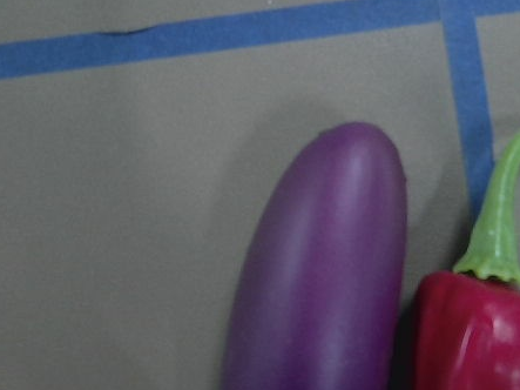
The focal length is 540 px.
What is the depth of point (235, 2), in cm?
15.6
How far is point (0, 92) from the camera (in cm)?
15.3
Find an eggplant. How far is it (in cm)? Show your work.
Location: (317, 298)
Edges: (237, 293), (396, 312)
Apparent span = sqrt((396 - 237)^2 + (312 - 293)^2) = 160 px
Physical span: about 3.8 cm
Distance from the camera = focal length * physical span / apparent span = 540 * 3.8 / 160 = 12.8 cm
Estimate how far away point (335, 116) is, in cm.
15.7
